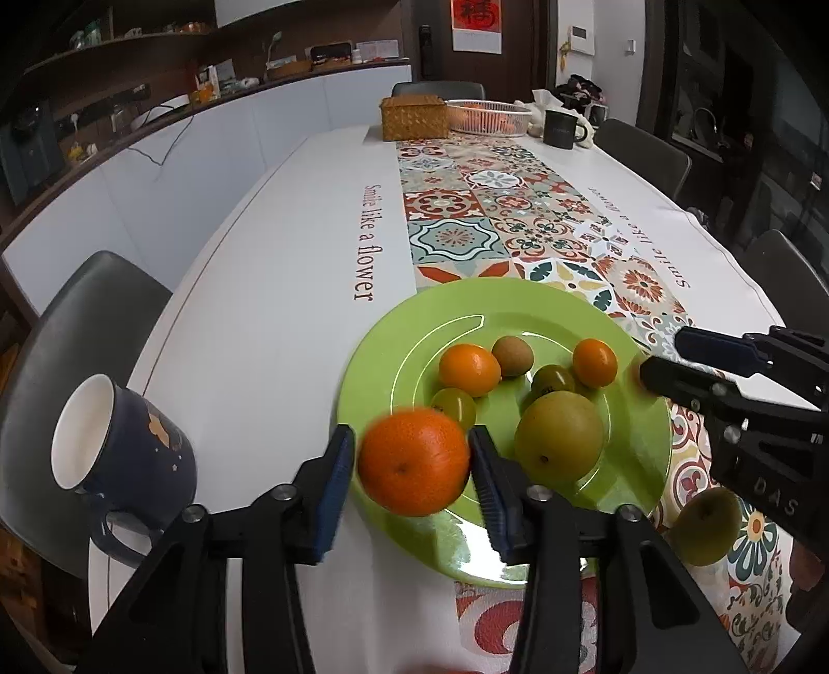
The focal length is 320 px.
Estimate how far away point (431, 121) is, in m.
0.606
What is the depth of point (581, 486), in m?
0.156
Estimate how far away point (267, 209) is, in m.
0.433
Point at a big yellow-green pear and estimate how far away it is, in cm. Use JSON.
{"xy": [560, 437], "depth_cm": 13.6}
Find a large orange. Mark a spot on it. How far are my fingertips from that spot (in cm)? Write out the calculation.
Where the fingertips would meet: at (410, 435), depth ≈ 13.1 cm
Large orange: at (413, 460), depth ≈ 9.4 cm
Ahead = object depth − fingertip depth = 9.4 − 13.1 = -3.7 cm
Right of the fingertips ≈ 0.1 cm
Down from the fingertips ≈ -0.2 cm
Straight-line distance = √(ahead² + right² + down²) = √((-3.7)² + 0.1² + (-0.2)²) = 3.7 cm
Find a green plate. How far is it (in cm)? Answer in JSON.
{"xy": [524, 306], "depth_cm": 23.7}
